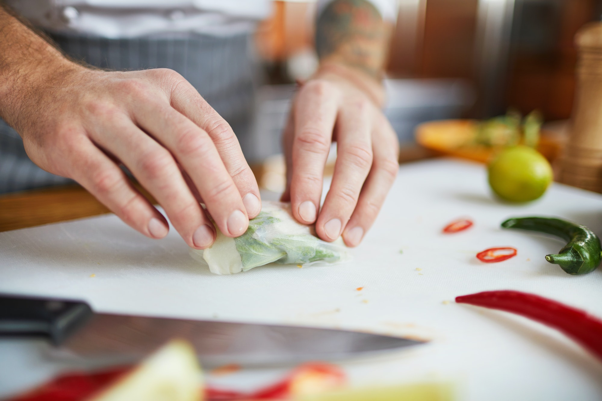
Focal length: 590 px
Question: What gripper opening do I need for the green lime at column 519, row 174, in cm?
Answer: 4.7 cm

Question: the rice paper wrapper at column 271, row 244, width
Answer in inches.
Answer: 1.5 in

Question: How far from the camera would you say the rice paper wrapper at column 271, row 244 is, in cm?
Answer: 36.7 cm

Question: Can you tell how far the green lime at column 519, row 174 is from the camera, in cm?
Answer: 49.0 cm

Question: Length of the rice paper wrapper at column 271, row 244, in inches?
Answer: 3.8 in

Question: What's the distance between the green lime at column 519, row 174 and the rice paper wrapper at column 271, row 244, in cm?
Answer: 24.0 cm

